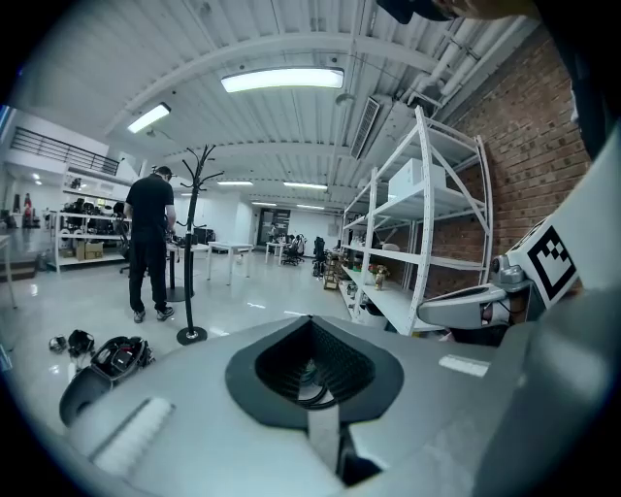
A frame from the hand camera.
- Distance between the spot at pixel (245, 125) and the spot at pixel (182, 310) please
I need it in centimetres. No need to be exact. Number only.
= 302
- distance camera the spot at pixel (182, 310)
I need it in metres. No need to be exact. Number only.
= 1.36
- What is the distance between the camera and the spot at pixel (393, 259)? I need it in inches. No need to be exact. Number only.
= 83
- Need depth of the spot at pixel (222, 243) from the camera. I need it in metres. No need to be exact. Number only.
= 2.70
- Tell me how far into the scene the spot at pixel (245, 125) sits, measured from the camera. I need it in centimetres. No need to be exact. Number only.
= 203
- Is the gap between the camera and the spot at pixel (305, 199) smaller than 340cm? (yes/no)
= No.
